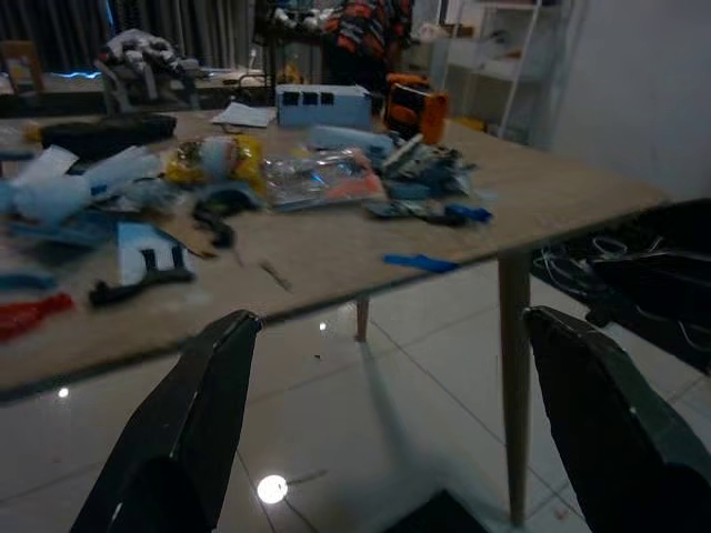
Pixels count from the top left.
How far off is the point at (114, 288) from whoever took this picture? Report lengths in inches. Roughly 13.2in.
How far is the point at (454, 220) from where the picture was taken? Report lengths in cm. 48.9cm, roughly.
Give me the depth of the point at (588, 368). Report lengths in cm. Looks like 8.2cm.
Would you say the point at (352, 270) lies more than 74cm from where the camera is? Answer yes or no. No.
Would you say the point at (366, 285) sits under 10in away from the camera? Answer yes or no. No.
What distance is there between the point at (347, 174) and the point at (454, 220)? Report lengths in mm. ~137mm
